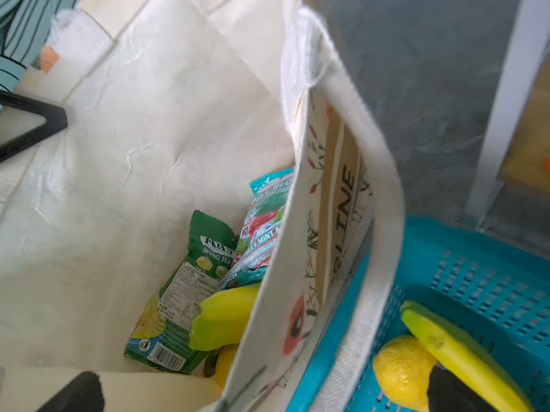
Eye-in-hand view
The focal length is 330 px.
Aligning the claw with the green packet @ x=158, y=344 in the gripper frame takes 9.9 centimeters to the left and 18.0 centimeters down.
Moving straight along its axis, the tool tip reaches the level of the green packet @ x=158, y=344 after 17.2 centimeters.
